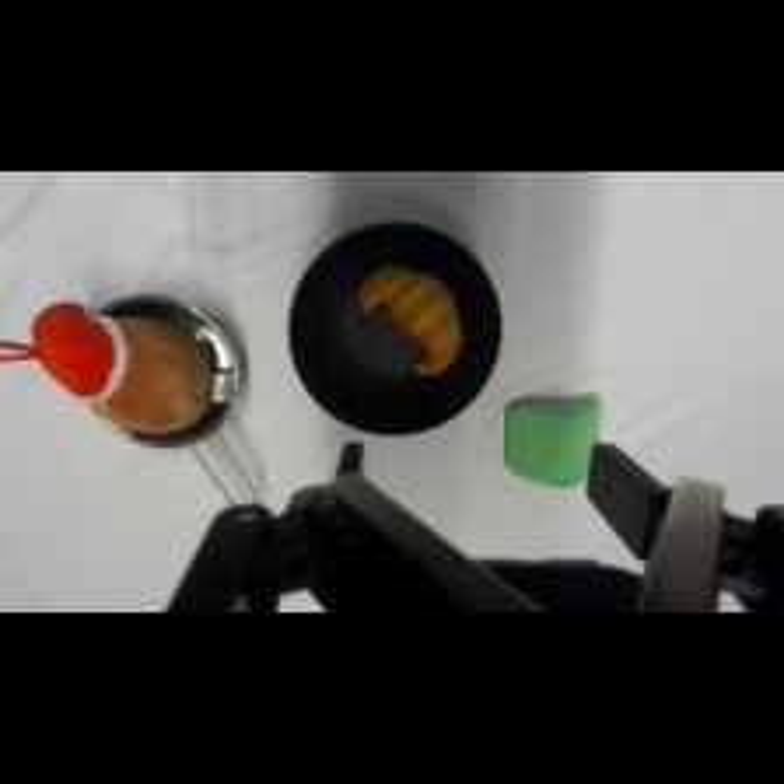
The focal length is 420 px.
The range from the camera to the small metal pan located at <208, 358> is 39.3 cm.
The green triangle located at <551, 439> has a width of 8.8 cm.
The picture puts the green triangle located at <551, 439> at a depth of 41.0 cm.
